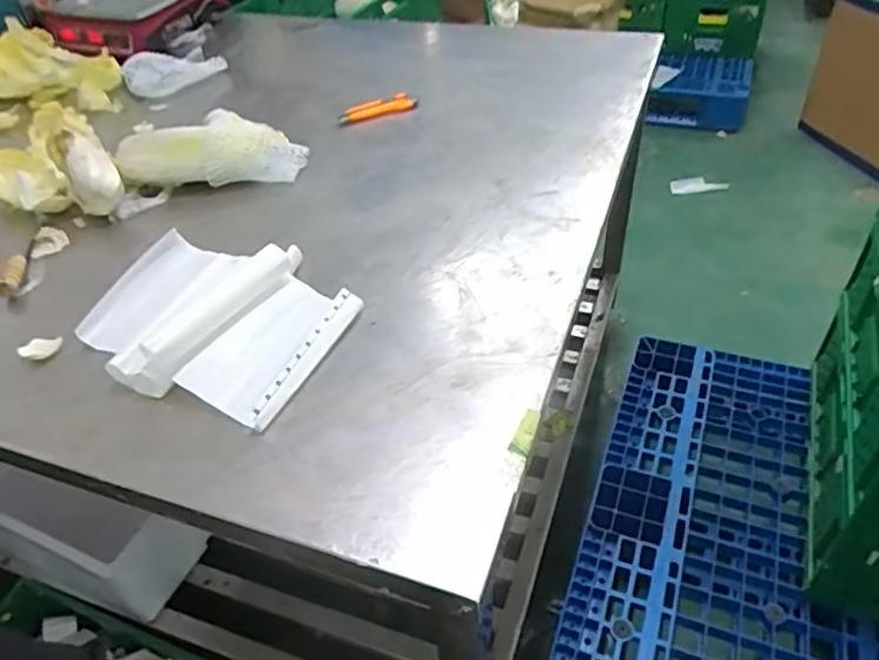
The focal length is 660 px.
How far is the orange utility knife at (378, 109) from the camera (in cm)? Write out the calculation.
Edges: (339, 118), (417, 99)
Physical size across the view ≈ 14.2 cm
Size in pixels = √((417 − 339)² + (118 − 99)²) = 80 px
Depth = focal length × physical size / size in pixels = 660 × 14.2 / 80 = 117.2 cm
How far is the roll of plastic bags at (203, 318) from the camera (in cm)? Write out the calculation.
Edges: (275, 244), (150, 397)
Physical size across the view ≈ 24.5 cm
Size in pixels = √((275 − 150)² + (397 − 244)²) = 198 px
Depth = focal length × physical size / size in pixels = 660 × 24.5 / 198 = 81.7 cm
